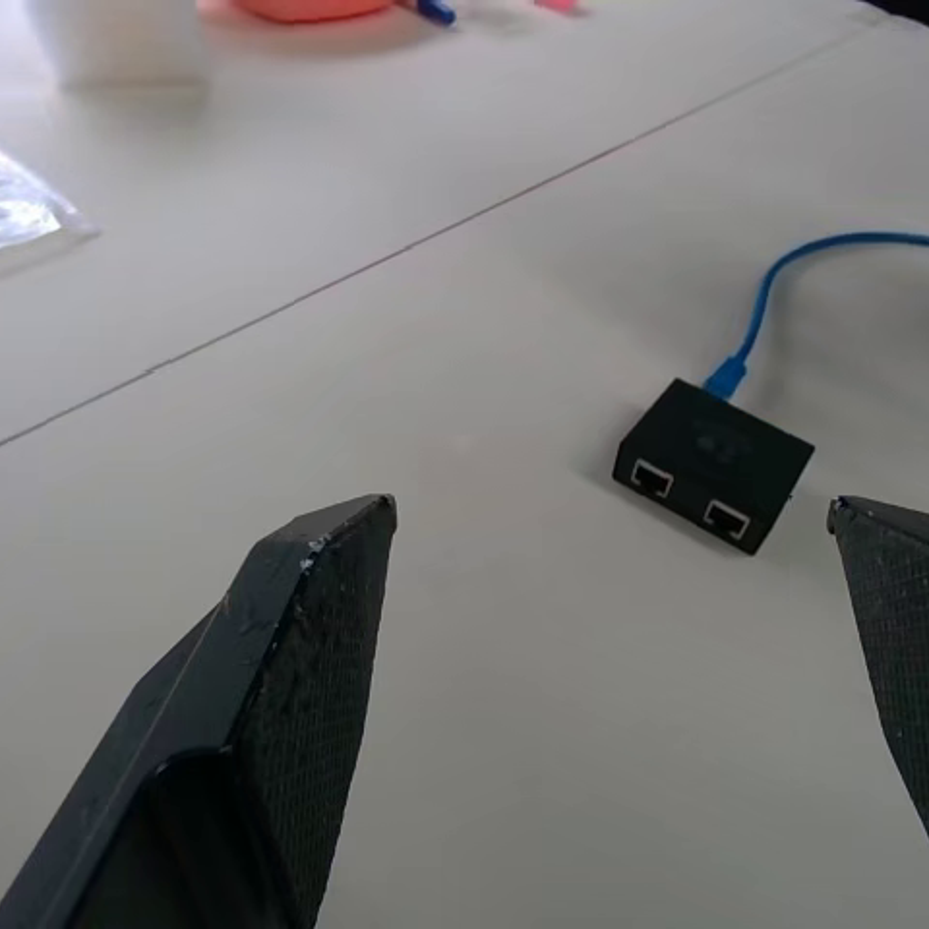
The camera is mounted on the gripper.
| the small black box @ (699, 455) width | 5cm |
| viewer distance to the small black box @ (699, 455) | 24cm |
